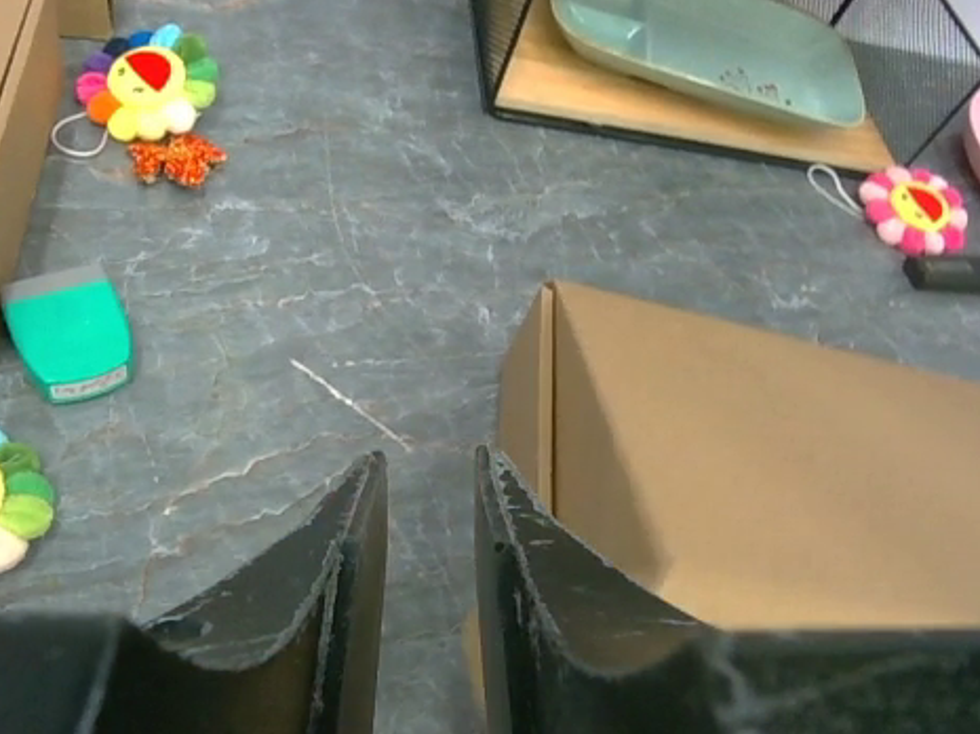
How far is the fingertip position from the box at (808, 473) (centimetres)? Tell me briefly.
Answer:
Looks like 15.7 cm.
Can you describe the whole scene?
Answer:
A dark gripper reaches over a grey, marble-patterned surface with an open brown cardboard box on the right. Colourful flower plushes, a teal object with a grey end and a small sparkly orange item lie around it. At the top, a pale green dish sits on a wooden base with black mesh sides.
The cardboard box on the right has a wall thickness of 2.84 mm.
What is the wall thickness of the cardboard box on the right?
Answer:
The wall thickness of the cardboard box on the right is 2.84 mm.
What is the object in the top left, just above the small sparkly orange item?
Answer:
It is a plush flower with rainbow-coloured petals and a smiling face.
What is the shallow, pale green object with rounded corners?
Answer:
It looks like a tray or shallow dish.
